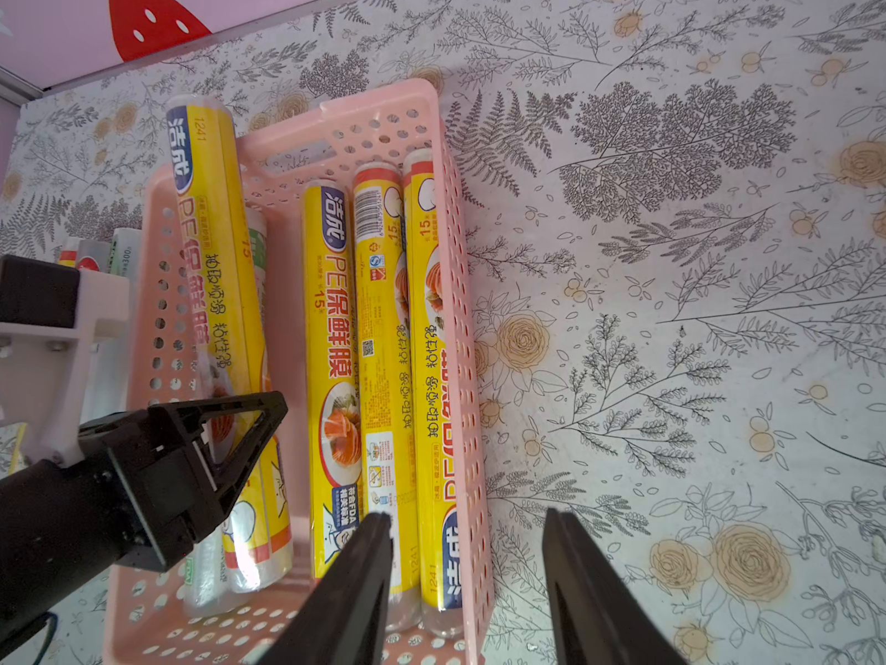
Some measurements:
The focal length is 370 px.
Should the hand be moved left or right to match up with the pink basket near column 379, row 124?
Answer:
Looks like left.
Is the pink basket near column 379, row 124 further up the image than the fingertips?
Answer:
Yes.
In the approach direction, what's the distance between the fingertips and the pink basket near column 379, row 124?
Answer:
Approximately 227 millimeters.
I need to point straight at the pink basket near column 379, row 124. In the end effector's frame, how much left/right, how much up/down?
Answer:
Shift 61 millimeters left and 89 millimeters up.
